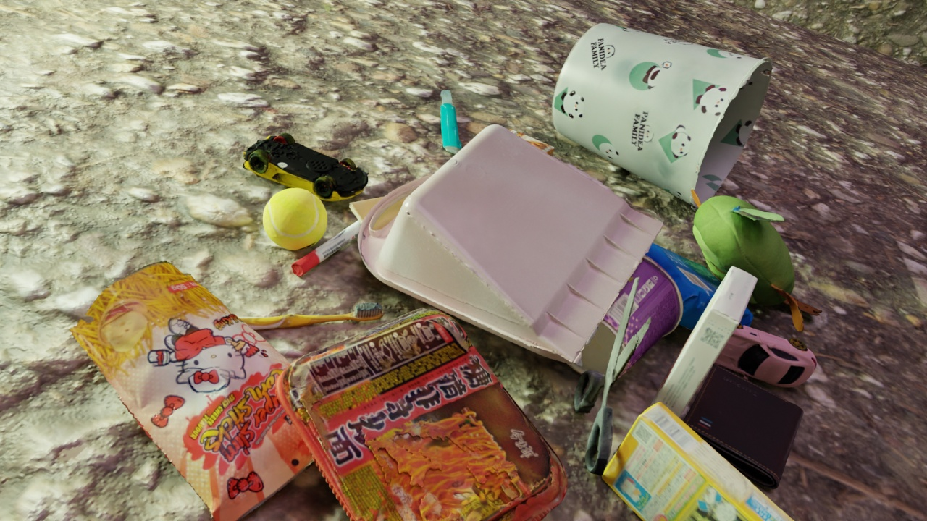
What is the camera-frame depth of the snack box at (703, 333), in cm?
59.7
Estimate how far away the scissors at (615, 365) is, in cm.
55.2
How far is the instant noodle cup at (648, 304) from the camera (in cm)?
66.1
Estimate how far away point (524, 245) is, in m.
0.615
